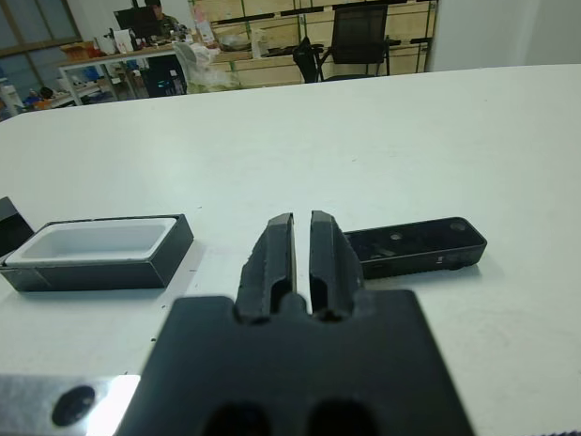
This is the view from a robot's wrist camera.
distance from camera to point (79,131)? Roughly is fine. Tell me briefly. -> The camera is separated from point (79,131) by 52cm.
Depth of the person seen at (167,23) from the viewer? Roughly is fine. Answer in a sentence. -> The person seen at (167,23) has a depth from the camera of 343cm.
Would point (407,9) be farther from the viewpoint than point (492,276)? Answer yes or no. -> yes
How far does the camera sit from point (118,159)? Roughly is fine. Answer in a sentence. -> The distance between the camera and point (118,159) comes out to 37cm.
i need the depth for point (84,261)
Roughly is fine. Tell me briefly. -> The image puts point (84,261) at a depth of 17cm.
